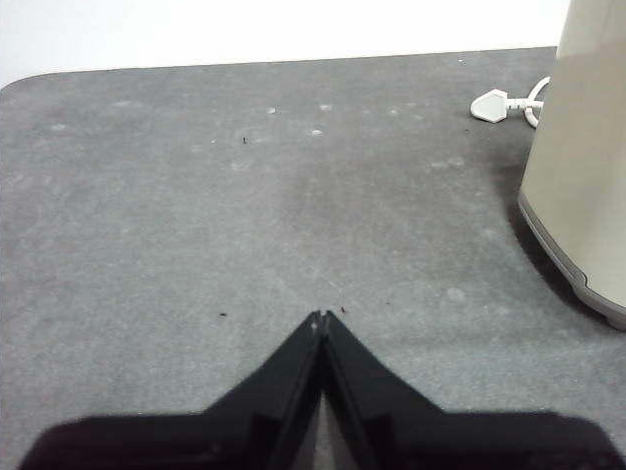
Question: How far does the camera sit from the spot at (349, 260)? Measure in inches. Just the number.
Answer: 12

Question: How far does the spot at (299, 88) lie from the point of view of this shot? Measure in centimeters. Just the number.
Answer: 59

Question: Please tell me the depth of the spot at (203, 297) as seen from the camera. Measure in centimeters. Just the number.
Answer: 29

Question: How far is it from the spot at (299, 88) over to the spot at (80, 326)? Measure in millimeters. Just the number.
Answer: 421

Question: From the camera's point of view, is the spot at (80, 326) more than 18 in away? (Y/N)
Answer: N

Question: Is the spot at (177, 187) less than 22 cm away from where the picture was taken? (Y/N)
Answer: N

